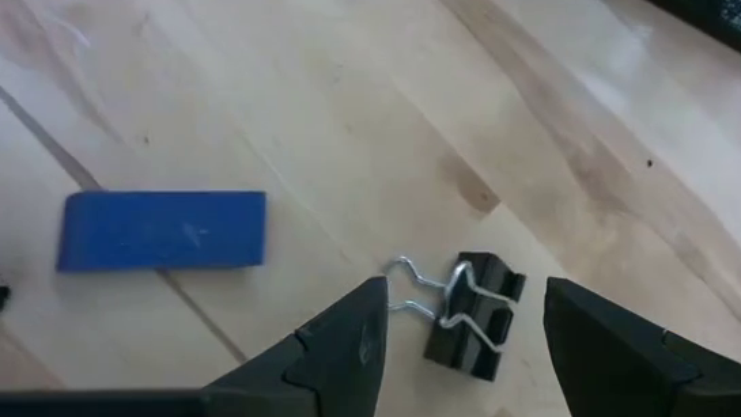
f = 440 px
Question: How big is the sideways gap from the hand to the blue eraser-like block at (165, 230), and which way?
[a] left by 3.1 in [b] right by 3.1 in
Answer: [a] left by 3.1 in

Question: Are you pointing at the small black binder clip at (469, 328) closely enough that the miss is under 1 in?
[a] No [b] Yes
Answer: [b] Yes

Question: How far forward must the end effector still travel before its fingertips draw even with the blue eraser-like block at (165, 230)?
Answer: 0.4 in

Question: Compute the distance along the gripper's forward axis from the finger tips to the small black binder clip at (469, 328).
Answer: 0.4 in

